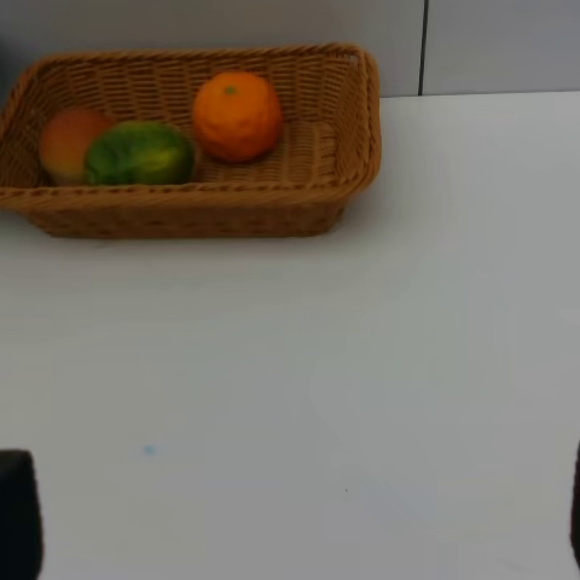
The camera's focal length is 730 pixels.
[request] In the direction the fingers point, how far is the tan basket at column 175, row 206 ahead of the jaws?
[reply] 38.4 cm
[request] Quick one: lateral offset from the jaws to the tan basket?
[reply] left 6.5 cm
